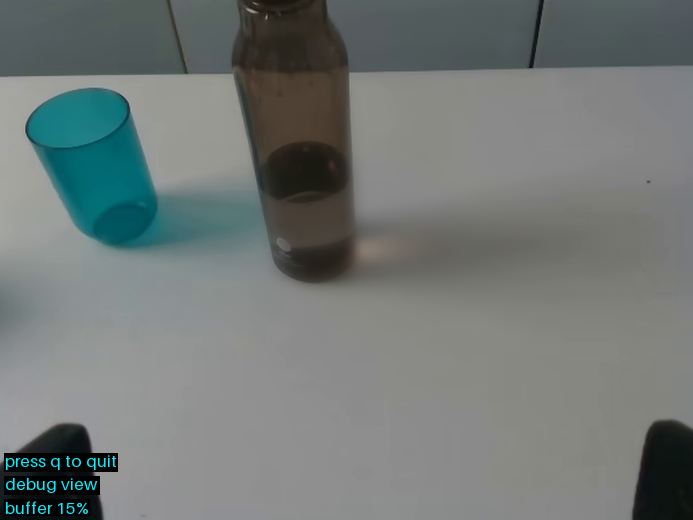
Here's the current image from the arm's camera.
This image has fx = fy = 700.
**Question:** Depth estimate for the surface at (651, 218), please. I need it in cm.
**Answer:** It's 50.4 centimetres away.

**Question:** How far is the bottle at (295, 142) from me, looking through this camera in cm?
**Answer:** About 38.0 centimetres.

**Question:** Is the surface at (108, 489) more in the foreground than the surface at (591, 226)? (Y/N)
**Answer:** Y.

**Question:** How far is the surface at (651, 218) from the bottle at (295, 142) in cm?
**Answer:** Roughly 27.5 centimetres.

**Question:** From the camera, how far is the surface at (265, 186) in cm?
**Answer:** Depth: 41.4 centimetres.

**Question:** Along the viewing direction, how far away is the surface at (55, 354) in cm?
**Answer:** Approximately 44.5 centimetres.

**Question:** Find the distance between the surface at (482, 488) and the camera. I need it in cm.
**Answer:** Close to 37.7 centimetres.

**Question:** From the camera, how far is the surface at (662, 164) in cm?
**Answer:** 54.0 centimetres.

